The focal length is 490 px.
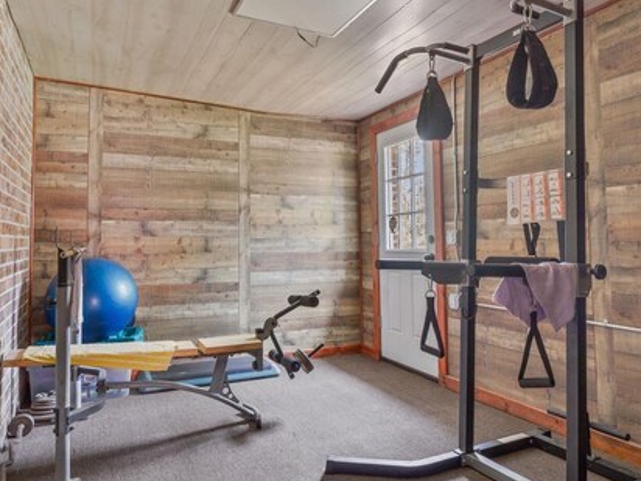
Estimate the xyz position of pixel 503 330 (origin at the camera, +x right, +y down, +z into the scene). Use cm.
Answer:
(121, 59, 334)

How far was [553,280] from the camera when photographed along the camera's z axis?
6.65 feet

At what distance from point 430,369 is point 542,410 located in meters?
1.05

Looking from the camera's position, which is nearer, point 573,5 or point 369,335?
point 573,5

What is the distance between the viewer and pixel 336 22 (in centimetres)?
258

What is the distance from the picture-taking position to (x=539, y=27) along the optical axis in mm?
2128

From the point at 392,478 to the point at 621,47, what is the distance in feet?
8.13

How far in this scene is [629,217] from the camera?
2575mm

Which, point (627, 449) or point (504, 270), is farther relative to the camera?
point (627, 449)

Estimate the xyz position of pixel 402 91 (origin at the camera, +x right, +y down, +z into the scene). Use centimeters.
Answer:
(68, -126, 404)

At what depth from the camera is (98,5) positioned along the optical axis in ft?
7.92

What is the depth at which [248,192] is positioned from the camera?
445 centimetres

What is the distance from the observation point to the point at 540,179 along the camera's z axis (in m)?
2.34

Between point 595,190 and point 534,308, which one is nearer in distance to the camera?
point 534,308

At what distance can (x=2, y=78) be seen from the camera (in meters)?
2.41

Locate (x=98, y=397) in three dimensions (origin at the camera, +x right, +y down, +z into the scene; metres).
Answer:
(-1.40, 0.98, 3.06)

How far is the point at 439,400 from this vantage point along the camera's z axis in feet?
11.7

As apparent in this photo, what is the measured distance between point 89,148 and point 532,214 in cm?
329

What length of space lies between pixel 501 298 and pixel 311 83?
2.26m

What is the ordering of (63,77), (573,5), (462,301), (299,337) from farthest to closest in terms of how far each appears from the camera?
(299,337) > (63,77) > (462,301) > (573,5)

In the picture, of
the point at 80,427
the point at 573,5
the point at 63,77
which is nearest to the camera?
the point at 573,5

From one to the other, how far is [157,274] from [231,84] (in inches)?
66.9

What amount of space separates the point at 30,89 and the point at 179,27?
4.96 ft
